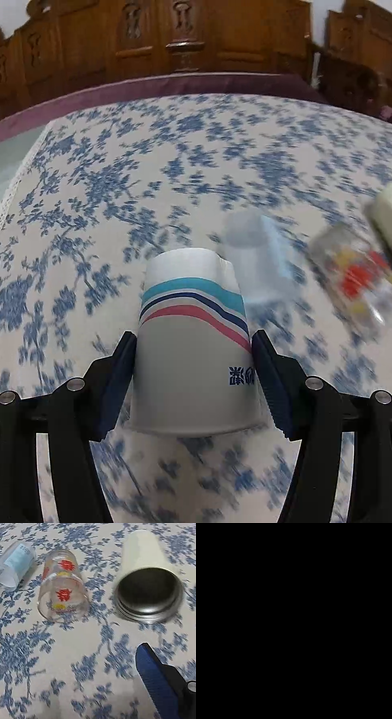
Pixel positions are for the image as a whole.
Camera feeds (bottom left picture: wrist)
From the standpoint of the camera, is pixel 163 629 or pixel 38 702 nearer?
pixel 38 702

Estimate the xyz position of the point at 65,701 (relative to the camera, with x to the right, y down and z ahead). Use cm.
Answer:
(-3.3, 9.2, 21.0)

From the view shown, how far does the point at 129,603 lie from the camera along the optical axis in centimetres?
26.6

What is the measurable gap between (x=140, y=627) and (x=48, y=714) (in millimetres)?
161

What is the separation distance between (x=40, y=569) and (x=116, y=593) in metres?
0.175

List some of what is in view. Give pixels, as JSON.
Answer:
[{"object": "tumbler", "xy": [147, 573]}]

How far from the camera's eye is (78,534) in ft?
1.367

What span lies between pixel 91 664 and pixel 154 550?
0.534ft

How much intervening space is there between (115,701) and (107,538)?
33.1cm

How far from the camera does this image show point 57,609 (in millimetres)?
285

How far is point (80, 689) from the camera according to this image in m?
0.219

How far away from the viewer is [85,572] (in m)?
0.336

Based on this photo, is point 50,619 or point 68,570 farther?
point 50,619

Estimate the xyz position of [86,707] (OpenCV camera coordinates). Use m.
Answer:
(-0.010, 0.098, 0.206)

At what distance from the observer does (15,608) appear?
0.289 m

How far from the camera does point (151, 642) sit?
25.3 cm

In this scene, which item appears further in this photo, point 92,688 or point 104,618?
point 104,618

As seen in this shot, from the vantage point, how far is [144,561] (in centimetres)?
21.4
